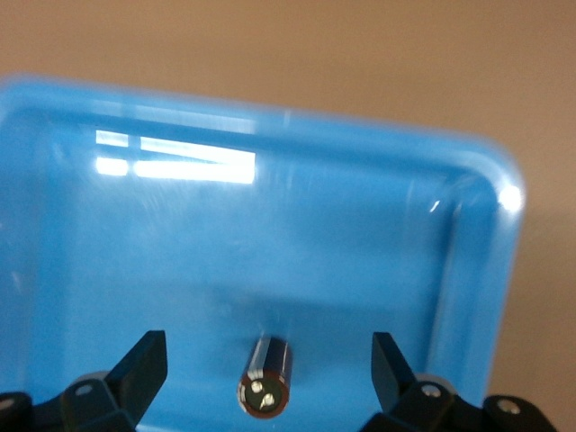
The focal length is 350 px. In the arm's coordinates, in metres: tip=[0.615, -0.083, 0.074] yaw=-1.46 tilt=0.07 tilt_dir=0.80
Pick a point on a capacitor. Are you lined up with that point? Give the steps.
Capacitor: at (265, 379)
Where the gripper would land: (280, 305)
Error right in the picture: about -0.005 m
Error up in the picture: about -0.029 m
Picture right, in the arm's axes = (cos(yaw), sin(yaw)) = (cos(-1.46), sin(-1.46)) = (0.111, -0.994)
Picture up, in the arm's axes = (-sin(yaw), cos(yaw)) = (0.994, 0.111)
Move = error right * picture right + error up * picture up = -0.005 * (0.111, -0.994) + (-0.029) * (0.994, 0.111) = (-0.029, 0.002) m
Goal = tip + move = (0.615, -0.083) + (-0.029, 0.002) = (0.586, -0.081) m
Length of the move = sqrt((-0.029)^2 + 0.002^2) = 0.029 m
Lined up (within 0.02 m)? 0.029 >= 0.02, so no
